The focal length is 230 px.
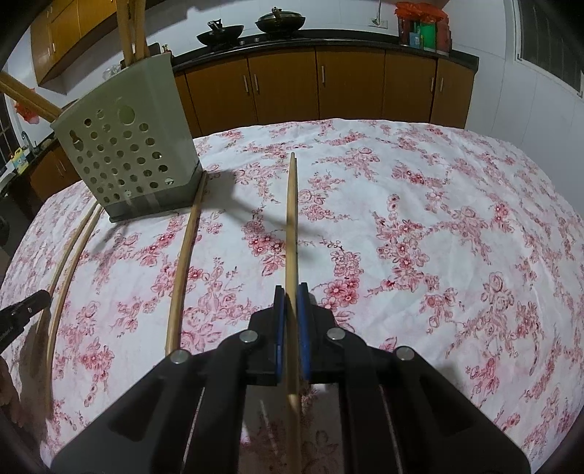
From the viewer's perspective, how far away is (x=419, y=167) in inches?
8.54

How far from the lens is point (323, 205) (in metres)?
0.185

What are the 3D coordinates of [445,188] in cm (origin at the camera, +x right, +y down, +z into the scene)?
(16.2, -5.1, 18.9)

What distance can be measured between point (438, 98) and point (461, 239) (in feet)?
5.200

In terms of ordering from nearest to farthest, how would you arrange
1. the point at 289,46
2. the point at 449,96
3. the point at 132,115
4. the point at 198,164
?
the point at 132,115 < the point at 198,164 < the point at 289,46 < the point at 449,96

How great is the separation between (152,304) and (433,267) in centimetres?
20.2

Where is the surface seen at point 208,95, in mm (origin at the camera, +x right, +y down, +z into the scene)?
(-489, -854, 1080)

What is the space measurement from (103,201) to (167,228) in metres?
0.102

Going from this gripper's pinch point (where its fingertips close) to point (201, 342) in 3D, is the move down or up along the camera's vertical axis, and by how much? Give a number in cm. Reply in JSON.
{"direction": "down", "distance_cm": 2.7}

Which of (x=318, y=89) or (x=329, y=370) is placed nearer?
(x=329, y=370)

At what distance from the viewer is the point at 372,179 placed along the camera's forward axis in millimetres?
204

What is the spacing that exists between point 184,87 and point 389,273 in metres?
1.459

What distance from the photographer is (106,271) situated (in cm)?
15.7

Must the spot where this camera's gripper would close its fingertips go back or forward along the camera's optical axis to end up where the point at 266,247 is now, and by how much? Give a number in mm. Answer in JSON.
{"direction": "forward", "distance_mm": 31}

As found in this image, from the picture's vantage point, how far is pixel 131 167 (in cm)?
16.0

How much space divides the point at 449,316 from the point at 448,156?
23.1cm

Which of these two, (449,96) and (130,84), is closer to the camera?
(130,84)

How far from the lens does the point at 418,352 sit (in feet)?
0.326

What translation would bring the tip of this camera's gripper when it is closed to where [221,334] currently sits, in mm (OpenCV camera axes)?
(-42, 21, -9)

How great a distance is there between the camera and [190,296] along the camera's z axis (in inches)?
5.44

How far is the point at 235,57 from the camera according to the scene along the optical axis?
3.015 ft

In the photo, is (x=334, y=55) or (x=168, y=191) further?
(x=334, y=55)

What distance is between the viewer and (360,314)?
12.1 cm

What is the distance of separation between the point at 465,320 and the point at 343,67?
4.508ft

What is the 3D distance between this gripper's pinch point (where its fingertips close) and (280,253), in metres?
0.037

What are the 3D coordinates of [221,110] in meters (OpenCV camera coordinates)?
(-0.426, -0.782, 1.167)

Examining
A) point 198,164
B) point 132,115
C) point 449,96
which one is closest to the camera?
point 132,115
